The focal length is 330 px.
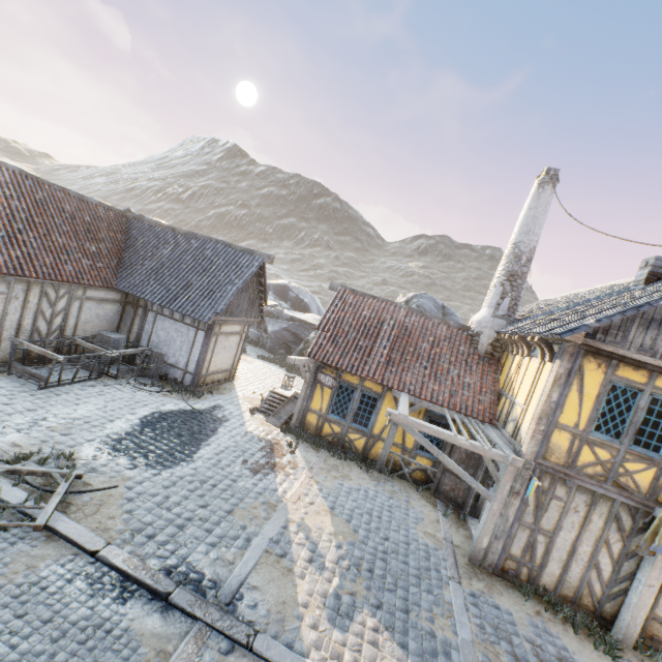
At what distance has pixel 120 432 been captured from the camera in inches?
348

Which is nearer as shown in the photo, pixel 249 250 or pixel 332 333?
pixel 332 333

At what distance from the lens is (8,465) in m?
6.32

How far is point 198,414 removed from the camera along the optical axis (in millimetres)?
11336

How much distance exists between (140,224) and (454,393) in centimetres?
1523

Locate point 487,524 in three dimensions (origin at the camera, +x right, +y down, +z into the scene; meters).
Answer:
(3.82, 4.73, 8.08)

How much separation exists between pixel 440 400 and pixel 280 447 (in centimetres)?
547

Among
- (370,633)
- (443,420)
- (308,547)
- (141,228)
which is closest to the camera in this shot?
(370,633)

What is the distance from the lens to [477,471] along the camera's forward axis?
10211 millimetres

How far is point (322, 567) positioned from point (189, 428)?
578cm

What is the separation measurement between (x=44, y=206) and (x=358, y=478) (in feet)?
46.5

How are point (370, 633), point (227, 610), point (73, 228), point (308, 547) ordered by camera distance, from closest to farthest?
point (227, 610), point (370, 633), point (308, 547), point (73, 228)

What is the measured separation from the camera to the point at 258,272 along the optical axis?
1459 cm

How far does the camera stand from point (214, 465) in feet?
28.7

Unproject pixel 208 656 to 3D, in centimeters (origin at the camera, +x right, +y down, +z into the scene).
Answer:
(-166, 441, 448)

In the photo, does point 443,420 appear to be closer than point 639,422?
No

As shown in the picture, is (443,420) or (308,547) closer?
(308,547)

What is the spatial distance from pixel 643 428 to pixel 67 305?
16.8 metres

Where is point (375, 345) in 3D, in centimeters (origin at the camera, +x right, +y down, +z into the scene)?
(168, 56, 1235)

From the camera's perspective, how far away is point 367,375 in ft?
37.2

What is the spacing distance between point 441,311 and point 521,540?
49.5 ft

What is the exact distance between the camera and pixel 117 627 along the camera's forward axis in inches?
177

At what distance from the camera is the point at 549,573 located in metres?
7.79
